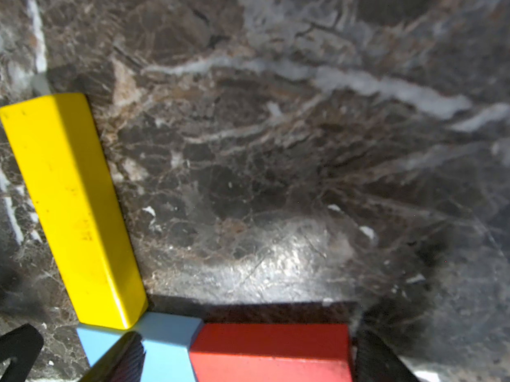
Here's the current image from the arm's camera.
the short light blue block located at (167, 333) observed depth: 114 millimetres
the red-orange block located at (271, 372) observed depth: 97 millimetres
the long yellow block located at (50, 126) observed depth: 94 millimetres
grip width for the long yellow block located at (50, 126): 33 millimetres
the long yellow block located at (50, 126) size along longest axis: 90 millimetres
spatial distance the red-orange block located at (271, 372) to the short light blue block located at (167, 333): 45 millimetres
